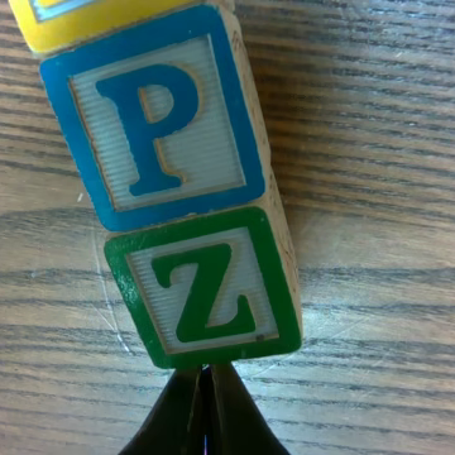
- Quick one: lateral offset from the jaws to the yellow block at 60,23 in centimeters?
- left 2.1 centimetres
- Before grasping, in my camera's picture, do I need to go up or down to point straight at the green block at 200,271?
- up
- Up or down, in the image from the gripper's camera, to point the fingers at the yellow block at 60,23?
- up
